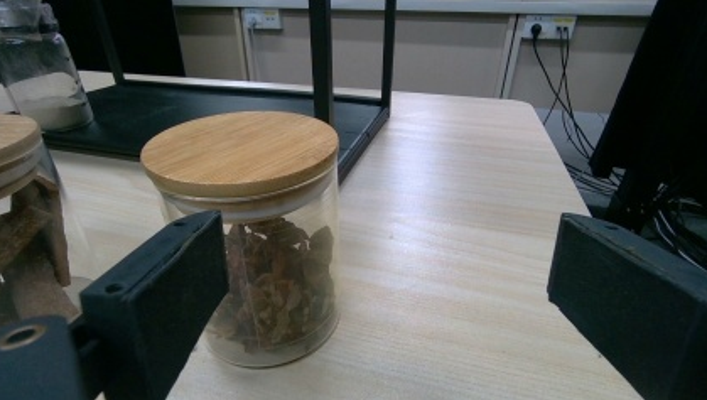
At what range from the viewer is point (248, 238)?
0.372 feet

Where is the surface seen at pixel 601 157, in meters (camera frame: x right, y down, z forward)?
(0.845, -0.144, 1.245)

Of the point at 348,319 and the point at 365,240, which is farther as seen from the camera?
the point at 365,240

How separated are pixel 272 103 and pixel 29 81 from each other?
0.222m

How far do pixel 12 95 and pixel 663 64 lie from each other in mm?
1429

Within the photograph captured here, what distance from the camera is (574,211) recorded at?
253 mm

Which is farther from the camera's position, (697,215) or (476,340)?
(697,215)

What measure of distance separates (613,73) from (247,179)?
5.685 feet

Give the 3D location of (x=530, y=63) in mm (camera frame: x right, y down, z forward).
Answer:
(708, -547, 1464)

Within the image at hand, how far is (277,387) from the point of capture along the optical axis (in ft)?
0.464

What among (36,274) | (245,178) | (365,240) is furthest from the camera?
(365,240)

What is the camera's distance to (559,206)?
0.848 feet

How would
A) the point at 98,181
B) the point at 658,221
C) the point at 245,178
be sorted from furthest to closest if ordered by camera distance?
the point at 658,221, the point at 98,181, the point at 245,178

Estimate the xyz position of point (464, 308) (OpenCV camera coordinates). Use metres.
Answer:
(0.054, 0.053, 0.178)

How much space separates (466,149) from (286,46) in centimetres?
158.0

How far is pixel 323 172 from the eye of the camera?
119 mm

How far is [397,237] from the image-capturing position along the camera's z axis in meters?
0.227

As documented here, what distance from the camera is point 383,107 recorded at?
42.0 cm

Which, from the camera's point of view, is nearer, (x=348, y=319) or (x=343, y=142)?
(x=348, y=319)

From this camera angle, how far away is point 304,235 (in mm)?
123

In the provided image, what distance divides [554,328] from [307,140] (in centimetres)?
14.0

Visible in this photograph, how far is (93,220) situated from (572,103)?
1706 millimetres

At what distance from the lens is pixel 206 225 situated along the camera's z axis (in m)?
0.082
